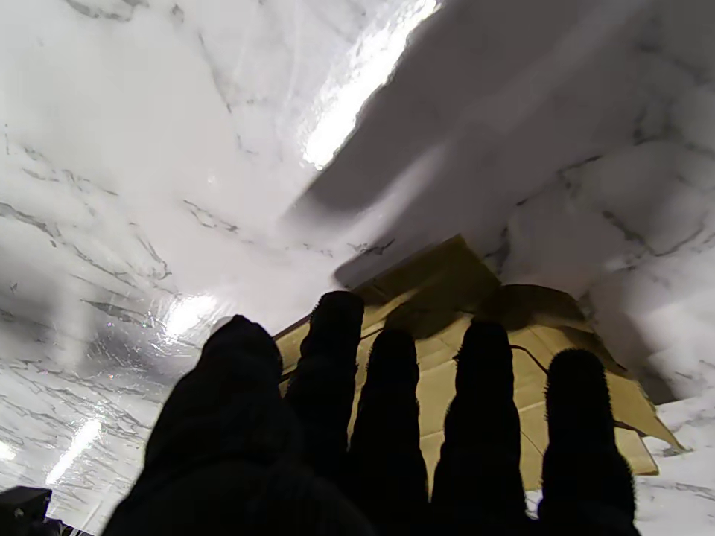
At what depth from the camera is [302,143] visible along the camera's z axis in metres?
0.13

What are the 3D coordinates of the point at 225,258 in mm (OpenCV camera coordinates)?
(-55, -4, 172)

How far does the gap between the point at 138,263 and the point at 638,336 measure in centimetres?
21.0

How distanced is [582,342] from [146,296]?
194 mm

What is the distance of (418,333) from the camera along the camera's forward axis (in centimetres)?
15.3

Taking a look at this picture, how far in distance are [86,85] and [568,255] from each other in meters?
0.17

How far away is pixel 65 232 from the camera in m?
0.19

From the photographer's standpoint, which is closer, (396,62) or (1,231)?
(396,62)

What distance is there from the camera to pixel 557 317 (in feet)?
0.44

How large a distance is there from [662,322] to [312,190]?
0.13 metres

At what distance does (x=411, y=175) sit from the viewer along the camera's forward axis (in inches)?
5.00

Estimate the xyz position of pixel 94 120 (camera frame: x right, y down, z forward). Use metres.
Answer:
(-0.089, -0.050, 0.143)

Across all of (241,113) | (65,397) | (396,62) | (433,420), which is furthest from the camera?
(65,397)

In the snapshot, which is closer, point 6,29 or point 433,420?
point 6,29

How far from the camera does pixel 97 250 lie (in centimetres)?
18.9

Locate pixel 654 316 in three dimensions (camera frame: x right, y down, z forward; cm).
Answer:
(10.6, 1.7, 13.8)

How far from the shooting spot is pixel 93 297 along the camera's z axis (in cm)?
21.6

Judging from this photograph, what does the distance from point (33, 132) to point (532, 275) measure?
0.18 metres

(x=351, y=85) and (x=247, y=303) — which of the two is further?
(x=247, y=303)

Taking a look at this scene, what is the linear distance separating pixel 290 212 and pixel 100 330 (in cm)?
16.2

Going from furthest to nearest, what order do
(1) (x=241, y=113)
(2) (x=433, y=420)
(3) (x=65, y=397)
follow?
(3) (x=65, y=397) > (2) (x=433, y=420) > (1) (x=241, y=113)

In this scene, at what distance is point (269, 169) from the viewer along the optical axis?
0.14m

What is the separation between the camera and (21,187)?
0.17 metres
